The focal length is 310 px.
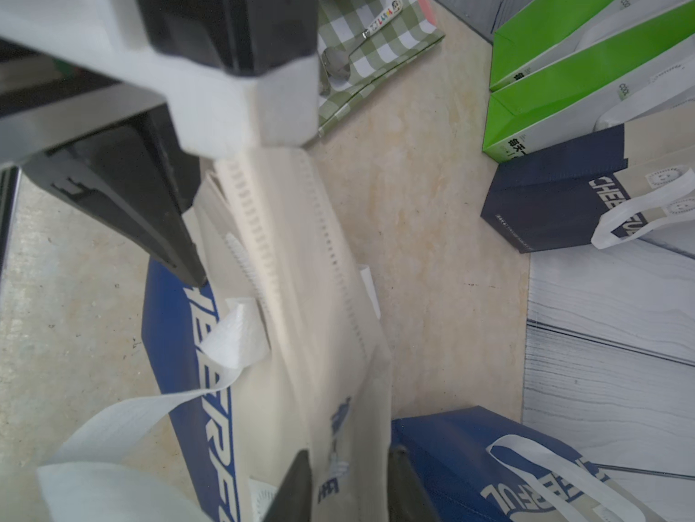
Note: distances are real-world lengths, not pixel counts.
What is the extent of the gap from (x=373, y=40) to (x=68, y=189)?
0.40 metres

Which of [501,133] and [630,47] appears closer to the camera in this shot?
[630,47]

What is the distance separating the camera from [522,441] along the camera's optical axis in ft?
1.13

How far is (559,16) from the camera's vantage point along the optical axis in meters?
0.44

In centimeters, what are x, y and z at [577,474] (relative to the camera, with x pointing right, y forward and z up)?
(24.7, 31.1, -21.3)

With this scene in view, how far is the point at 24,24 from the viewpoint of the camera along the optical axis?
77 millimetres

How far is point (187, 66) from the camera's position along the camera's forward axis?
0.221 ft

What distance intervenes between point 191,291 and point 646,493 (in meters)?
0.60

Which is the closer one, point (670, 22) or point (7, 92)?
point (7, 92)

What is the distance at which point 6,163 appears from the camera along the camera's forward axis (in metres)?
0.09

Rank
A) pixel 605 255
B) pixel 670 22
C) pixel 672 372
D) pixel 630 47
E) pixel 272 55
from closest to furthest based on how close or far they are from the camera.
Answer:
pixel 272 55 < pixel 670 22 < pixel 630 47 < pixel 672 372 < pixel 605 255

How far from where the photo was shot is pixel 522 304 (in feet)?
1.79

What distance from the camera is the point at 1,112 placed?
8.7cm

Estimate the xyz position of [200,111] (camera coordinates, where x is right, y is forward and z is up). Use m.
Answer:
(-0.033, 0.072, 0.031)

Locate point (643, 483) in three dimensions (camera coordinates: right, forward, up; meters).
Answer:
(0.401, 0.389, -0.280)

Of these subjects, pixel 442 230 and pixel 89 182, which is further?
pixel 442 230

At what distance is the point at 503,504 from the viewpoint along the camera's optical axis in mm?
259

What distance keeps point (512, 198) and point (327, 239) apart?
17.99 inches

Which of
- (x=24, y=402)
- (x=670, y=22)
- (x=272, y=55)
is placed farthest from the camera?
(x=670, y=22)

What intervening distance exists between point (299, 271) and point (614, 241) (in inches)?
18.23

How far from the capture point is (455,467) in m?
0.30

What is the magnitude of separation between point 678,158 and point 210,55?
43.8 centimetres

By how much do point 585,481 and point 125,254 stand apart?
1.658 feet
